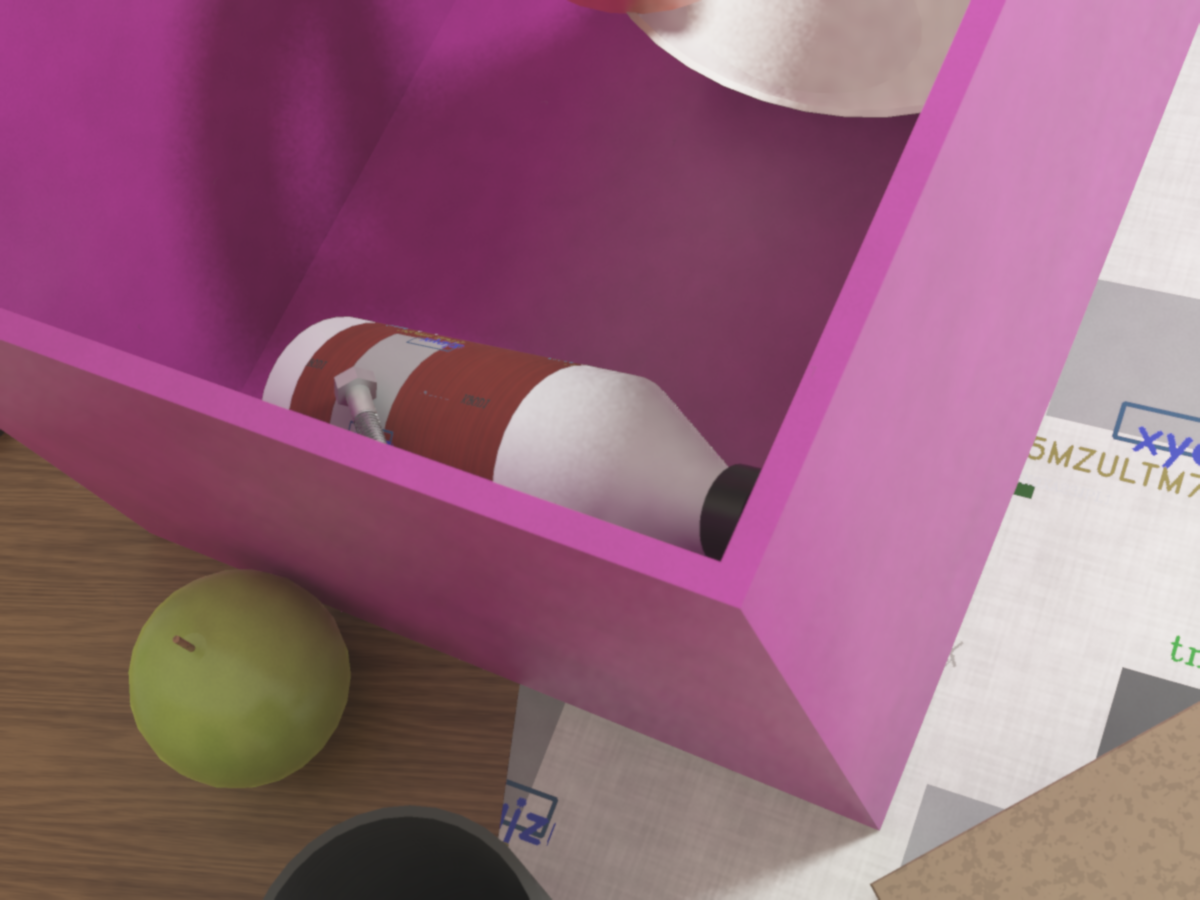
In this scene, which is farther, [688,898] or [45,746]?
[45,746]

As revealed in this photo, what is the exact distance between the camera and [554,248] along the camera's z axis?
633mm

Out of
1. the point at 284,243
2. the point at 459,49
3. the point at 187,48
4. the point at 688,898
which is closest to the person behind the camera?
the point at 688,898

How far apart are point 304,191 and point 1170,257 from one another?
1.060ft

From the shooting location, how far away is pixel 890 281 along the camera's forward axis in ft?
1.138

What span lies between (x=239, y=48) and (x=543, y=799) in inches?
11.19

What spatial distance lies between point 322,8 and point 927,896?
38.5 centimetres

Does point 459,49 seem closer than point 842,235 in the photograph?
No

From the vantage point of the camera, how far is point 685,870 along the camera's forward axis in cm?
52.7

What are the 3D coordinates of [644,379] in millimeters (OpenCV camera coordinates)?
(13, -21, 499)

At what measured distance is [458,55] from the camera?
0.686 metres

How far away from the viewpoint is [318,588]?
0.569 meters

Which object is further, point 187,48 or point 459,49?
point 459,49

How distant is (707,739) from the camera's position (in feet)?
1.629

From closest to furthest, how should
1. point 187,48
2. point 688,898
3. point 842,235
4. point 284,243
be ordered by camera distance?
point 688,898, point 187,48, point 842,235, point 284,243

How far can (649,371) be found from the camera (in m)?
0.600

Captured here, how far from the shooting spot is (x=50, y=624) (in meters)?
0.631

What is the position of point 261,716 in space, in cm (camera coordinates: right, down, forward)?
(-10.8, 8.5, 52.7)

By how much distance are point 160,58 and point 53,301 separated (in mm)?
89

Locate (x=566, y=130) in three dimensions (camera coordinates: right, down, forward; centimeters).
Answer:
(-1.3, -12.7, 65.4)

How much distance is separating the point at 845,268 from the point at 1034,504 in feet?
0.368

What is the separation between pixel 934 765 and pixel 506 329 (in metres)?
0.228

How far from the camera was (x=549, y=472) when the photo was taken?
474mm
